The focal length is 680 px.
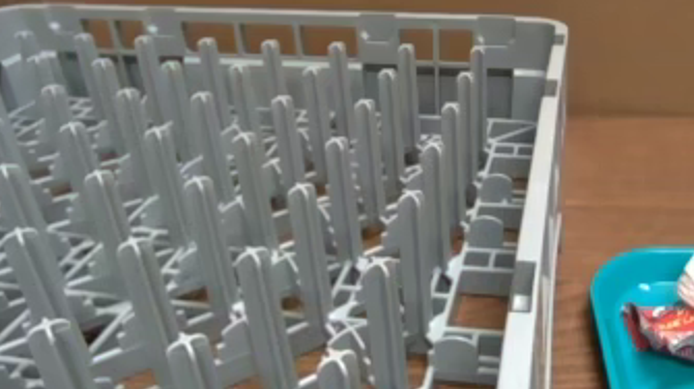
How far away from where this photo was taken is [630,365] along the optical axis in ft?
1.050

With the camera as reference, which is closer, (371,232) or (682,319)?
(682,319)

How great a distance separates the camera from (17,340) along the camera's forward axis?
367 mm

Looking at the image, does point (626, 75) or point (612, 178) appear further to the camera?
point (626, 75)

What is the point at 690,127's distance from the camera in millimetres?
549

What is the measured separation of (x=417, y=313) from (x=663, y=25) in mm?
373

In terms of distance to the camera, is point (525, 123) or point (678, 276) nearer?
point (678, 276)

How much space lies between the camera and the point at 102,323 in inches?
15.37

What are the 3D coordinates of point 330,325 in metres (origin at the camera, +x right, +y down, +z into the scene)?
(-0.007, 0.065, 0.338)

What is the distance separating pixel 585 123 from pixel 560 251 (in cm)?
20.6

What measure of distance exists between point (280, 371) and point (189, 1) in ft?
1.406

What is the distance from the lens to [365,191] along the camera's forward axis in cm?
42.3

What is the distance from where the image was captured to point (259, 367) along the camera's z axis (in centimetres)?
31.0

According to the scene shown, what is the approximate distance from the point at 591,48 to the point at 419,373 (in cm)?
36.5

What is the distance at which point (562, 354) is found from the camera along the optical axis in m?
0.338

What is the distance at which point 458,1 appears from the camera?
0.569 metres

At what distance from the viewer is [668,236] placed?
16.40 inches

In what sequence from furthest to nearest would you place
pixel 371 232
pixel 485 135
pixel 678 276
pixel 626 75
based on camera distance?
1. pixel 626 75
2. pixel 485 135
3. pixel 371 232
4. pixel 678 276

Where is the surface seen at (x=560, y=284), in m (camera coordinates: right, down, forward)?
(0.127, 0.054, 0.387)

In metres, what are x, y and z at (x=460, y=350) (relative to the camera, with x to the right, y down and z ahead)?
(0.051, 0.070, 0.296)

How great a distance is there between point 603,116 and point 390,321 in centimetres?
41.1

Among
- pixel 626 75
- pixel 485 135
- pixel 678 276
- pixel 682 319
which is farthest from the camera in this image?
pixel 626 75

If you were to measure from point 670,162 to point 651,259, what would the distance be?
0.558ft
